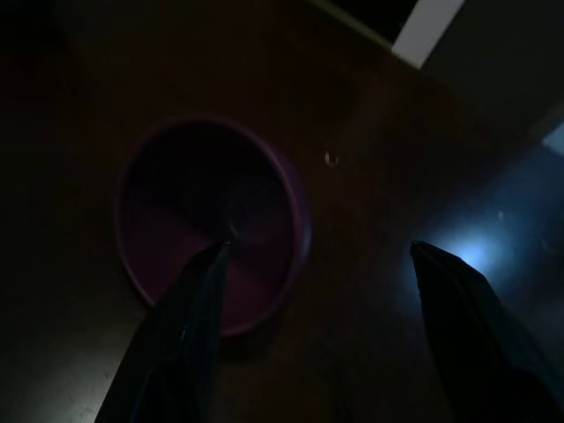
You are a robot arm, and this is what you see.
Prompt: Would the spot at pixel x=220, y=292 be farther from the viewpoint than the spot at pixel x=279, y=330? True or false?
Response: False.

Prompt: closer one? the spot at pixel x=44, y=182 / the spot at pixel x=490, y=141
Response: The spot at pixel x=44, y=182.

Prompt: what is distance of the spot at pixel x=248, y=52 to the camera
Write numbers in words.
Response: Thirty-three centimetres.

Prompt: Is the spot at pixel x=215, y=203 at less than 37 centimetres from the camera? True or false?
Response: True.

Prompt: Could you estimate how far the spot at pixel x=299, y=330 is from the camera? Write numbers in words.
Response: Nineteen centimetres.

